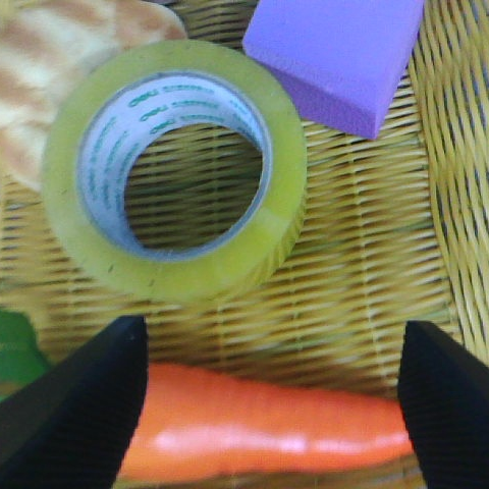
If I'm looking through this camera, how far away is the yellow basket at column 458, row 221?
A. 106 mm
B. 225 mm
B
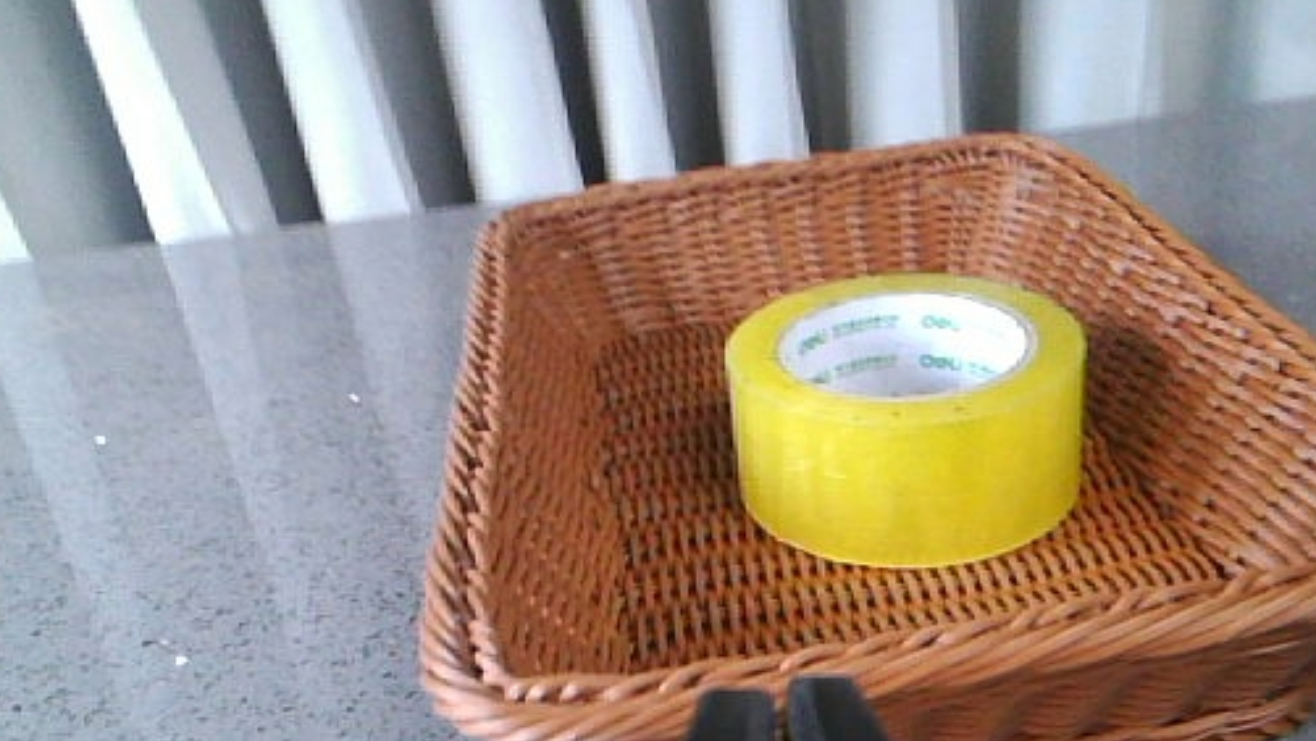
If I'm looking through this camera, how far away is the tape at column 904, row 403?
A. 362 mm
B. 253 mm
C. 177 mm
A
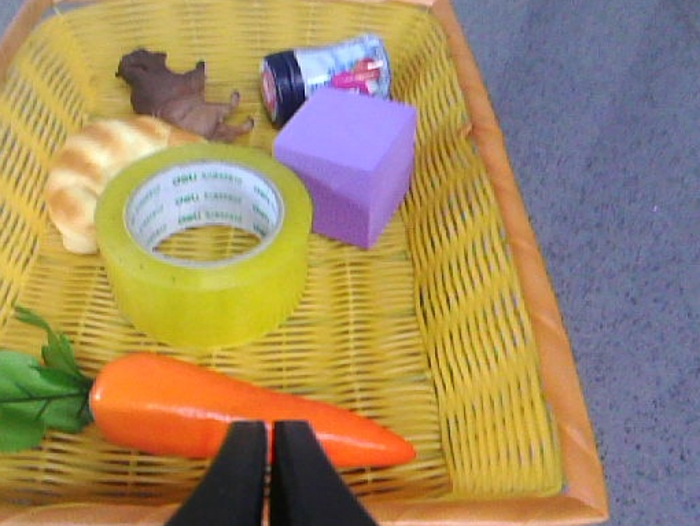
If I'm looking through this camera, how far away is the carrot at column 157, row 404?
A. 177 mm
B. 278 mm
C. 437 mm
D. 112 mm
B
